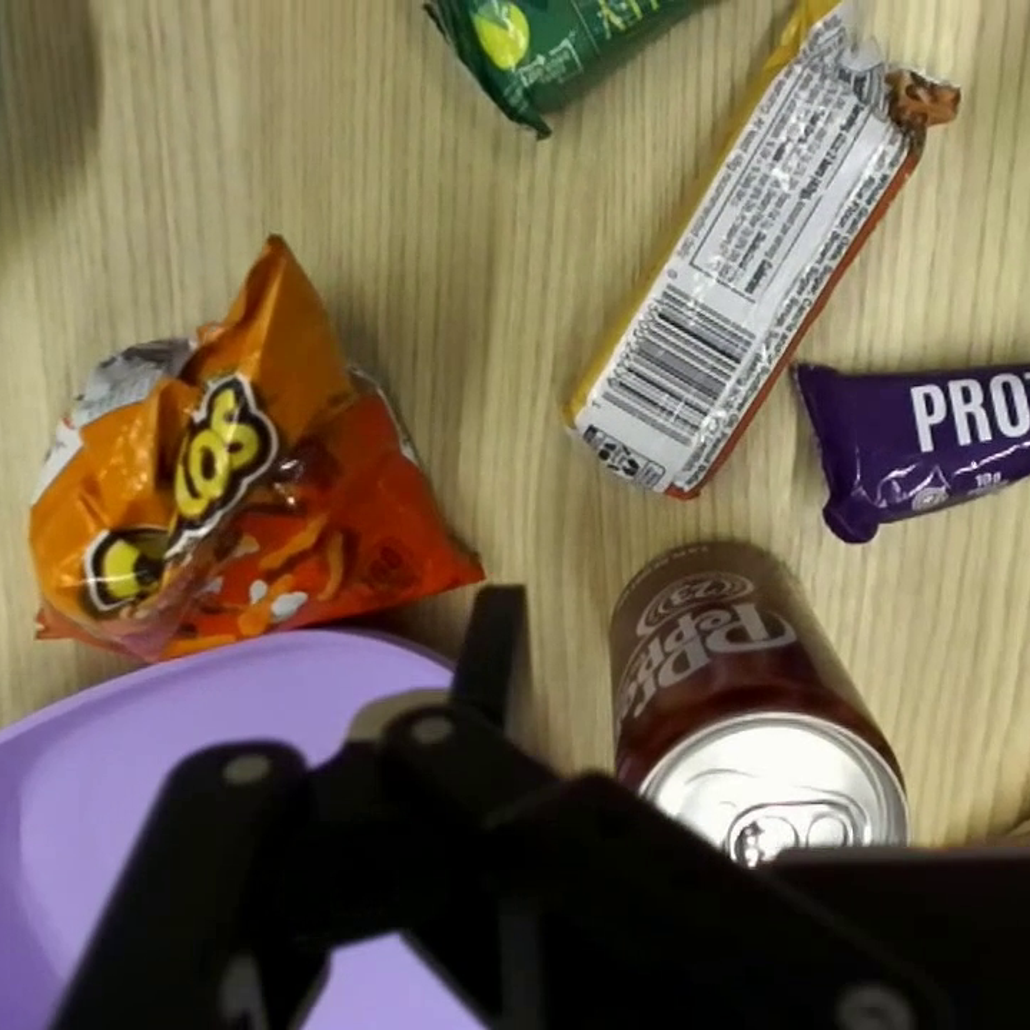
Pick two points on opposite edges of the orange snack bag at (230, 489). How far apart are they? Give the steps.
Actual size ≈ 9.0 cm
Endpoints: (40, 598), (387, 401)
Size in the image = √((387 - 40)² + (598 - 401)²) = 399 px
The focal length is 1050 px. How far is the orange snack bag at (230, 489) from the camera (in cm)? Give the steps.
Distance = focal length · actual size / size in the image = 1050 · 9.0 / 399 = 23.7 cm
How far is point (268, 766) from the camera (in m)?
0.109
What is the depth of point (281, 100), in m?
0.260
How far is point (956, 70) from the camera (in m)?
0.259
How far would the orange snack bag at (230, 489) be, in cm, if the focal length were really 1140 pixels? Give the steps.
Distance = focal length · actual size / size in the image = 1140 · 9.0 / 399 = 25.7 cm
